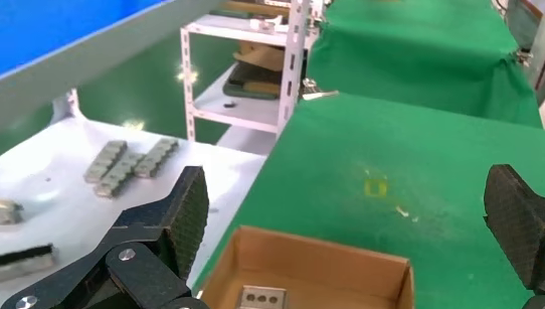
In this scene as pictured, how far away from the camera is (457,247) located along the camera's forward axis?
0.511 m

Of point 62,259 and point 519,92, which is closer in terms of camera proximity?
point 62,259

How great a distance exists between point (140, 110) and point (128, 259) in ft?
7.296

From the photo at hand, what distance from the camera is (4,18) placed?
7.15 inches

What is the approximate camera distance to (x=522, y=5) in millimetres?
4389

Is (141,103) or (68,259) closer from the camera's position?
(68,259)

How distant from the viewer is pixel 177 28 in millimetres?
321

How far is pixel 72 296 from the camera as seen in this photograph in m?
0.102

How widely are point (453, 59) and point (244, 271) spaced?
3.295 feet

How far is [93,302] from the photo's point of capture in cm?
10.3

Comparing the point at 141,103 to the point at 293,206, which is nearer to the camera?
the point at 293,206

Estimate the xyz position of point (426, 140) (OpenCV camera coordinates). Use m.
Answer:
(0.261, -0.024, 0.717)

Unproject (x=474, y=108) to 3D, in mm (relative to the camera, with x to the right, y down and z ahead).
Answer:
(601, -138, 1250)

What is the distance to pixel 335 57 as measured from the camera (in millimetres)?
1300

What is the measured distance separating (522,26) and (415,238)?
413.9cm

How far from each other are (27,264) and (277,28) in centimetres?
112.9

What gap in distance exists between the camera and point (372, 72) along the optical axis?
129.5 cm
